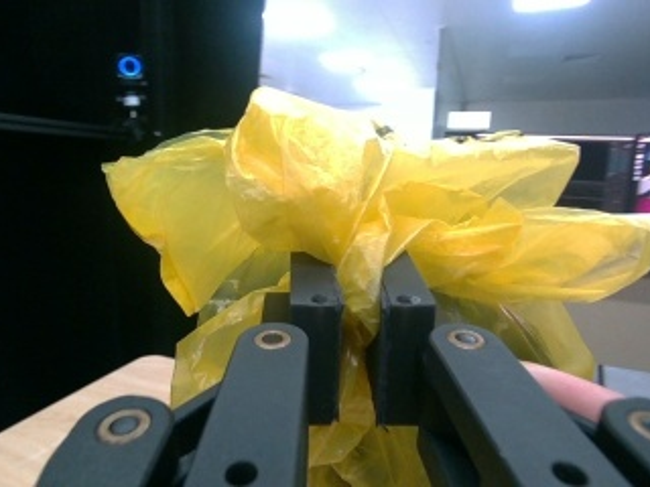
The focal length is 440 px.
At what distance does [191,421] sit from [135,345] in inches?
51.37

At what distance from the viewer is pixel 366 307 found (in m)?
0.08

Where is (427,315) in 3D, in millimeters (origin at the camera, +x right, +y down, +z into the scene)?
(18, 13, 78)

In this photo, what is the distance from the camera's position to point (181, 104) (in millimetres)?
1100

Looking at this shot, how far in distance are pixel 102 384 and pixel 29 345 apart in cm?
52.5

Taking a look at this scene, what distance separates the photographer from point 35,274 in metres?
0.99

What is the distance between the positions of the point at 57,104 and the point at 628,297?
173.5 centimetres

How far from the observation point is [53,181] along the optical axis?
3.311 ft

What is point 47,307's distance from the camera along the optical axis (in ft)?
3.34

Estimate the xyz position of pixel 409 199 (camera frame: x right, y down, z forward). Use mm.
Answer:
(20, -10, 105)

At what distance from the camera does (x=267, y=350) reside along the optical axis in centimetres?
6.8

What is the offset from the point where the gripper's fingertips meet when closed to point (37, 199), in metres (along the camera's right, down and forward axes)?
(-0.665, -0.107, 0.870)

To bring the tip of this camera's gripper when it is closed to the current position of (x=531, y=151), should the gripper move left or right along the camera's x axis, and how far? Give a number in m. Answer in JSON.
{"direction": "right", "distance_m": 0.047}

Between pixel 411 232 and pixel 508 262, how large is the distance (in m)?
0.03

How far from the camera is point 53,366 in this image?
3.397ft

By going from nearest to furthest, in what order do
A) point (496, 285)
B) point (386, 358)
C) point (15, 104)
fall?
point (386, 358) → point (496, 285) → point (15, 104)

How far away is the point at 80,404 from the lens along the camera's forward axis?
21.91 inches

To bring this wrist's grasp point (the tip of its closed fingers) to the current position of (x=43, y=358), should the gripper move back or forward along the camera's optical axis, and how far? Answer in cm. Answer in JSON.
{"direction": "forward", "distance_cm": 90.0}

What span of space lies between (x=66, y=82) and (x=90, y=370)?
71.2 centimetres

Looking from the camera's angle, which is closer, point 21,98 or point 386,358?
point 386,358

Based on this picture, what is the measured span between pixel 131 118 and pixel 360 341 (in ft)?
3.62

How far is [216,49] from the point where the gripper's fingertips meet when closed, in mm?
1119

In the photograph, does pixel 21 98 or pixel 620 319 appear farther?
pixel 620 319

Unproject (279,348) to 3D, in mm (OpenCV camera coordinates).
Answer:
(-7, 16, 69)

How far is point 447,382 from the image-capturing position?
0.212 feet

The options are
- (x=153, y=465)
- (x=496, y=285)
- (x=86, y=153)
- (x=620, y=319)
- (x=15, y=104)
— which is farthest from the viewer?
(x=620, y=319)

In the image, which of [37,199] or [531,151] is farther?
[37,199]
